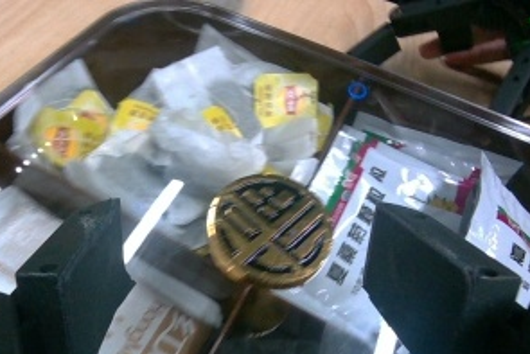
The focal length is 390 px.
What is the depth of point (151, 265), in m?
0.17
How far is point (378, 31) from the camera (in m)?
0.25
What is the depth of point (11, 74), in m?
0.26
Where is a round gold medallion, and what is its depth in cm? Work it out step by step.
Pixel: (270, 229)
Edges: (209, 230), (331, 230)
Apparent size = 331 - 209 = 122 px
Physical size: about 3.2 cm
Depth = focal length * physical size / apparent size = 390 * 3.2 / 122 = 10.2 cm
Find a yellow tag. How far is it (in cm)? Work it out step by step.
Pixel: (284, 90)
Edges: (256, 100), (317, 100)
Apparent size = 317 - 256 = 61 px
Physical size: about 3.2 cm
Depth = focal length * physical size / apparent size = 390 * 3.2 / 61 = 20.5 cm
